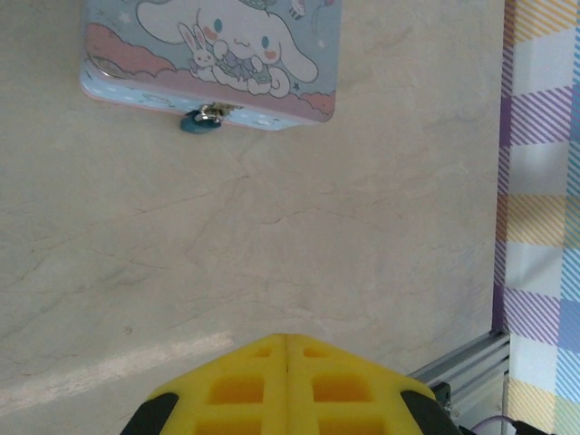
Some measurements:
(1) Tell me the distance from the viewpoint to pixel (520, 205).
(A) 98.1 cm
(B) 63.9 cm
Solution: B
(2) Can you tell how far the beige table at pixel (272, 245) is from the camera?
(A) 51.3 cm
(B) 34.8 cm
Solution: B
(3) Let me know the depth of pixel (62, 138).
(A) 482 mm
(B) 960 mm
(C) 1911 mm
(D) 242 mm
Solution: D
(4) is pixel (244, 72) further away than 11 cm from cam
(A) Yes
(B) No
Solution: A
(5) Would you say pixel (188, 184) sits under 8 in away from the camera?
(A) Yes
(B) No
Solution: B
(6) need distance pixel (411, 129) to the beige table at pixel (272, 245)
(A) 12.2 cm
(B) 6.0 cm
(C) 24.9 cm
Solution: C
